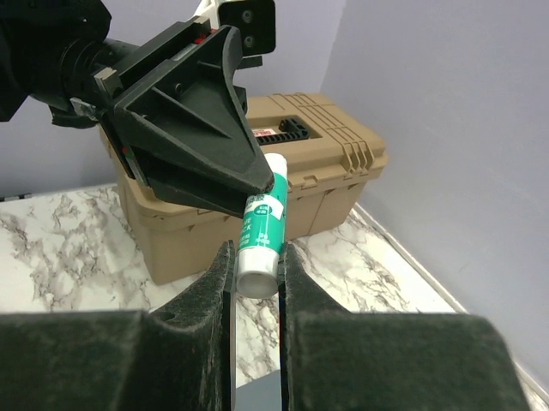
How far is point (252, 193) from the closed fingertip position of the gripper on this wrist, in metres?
0.028

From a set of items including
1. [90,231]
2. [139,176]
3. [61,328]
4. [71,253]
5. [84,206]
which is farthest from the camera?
[84,206]

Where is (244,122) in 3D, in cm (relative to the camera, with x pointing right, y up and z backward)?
(-1.7, 4.4, -17.3)

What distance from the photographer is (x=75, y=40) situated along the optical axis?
0.679 ft

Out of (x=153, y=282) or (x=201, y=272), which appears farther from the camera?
(x=201, y=272)

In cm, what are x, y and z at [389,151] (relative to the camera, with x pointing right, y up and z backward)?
(24.2, 12.1, -72.7)

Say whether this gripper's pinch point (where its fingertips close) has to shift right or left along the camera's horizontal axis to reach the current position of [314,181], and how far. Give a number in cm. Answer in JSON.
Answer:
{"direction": "right", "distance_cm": 6.3}

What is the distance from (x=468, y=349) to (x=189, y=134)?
162 mm

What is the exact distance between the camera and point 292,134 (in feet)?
1.774

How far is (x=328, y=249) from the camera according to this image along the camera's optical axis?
67.4cm

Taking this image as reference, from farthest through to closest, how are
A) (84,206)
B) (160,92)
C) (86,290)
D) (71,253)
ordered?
(84,206), (71,253), (86,290), (160,92)

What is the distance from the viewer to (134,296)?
504mm

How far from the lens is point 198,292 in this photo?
0.304ft

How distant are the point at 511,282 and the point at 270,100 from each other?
1.737 feet

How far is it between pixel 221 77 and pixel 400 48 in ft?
1.932

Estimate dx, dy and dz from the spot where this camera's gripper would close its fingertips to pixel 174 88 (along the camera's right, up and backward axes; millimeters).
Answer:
(-50, 85, -34)

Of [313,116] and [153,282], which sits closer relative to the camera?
[153,282]

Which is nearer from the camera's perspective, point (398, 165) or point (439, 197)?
point (439, 197)

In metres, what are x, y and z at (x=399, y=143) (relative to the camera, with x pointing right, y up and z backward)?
(0.255, 0.135, -0.701)

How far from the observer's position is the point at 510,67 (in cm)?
50.7

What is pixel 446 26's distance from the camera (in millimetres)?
572

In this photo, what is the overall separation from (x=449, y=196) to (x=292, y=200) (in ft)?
1.022

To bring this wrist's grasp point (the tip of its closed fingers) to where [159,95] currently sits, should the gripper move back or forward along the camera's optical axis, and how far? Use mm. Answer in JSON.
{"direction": "forward", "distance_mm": 22}

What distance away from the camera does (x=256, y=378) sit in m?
0.453

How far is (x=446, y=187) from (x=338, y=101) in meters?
0.338

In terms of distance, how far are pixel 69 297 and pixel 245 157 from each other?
1.487 feet

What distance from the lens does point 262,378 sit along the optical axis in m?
0.453
